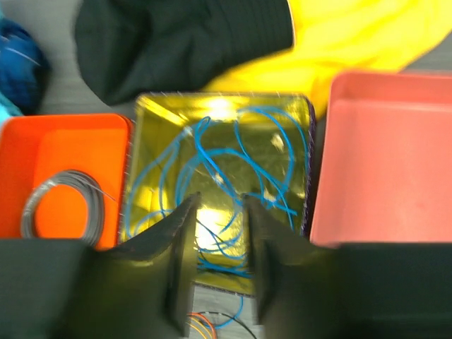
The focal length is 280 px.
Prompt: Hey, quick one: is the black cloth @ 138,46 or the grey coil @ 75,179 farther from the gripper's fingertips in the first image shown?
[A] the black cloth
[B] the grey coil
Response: B

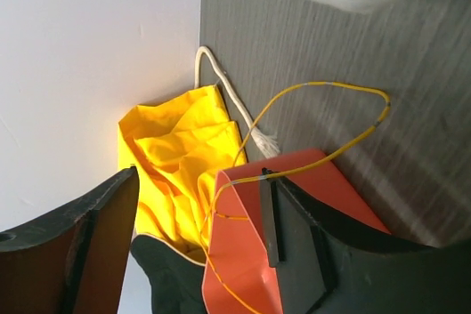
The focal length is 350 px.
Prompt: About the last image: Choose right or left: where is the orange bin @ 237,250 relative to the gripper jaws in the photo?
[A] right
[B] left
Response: A

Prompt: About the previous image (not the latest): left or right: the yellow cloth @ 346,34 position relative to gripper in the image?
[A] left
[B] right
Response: B

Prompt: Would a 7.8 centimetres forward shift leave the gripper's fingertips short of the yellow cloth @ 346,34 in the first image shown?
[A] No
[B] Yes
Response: B

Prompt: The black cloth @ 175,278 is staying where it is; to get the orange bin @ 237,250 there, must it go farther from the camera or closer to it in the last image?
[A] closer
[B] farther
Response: B

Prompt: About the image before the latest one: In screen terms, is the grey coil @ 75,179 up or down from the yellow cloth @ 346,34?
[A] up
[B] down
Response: B

